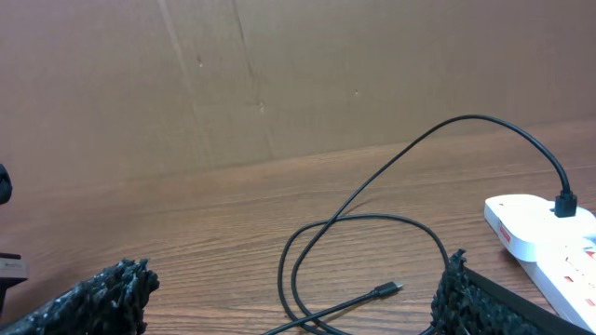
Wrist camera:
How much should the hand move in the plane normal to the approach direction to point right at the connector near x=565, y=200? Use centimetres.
Right by 23 cm, down by 6 cm
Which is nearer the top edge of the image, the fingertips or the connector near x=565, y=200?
The connector near x=565, y=200
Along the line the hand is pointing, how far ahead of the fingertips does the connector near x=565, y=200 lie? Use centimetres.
~15 cm
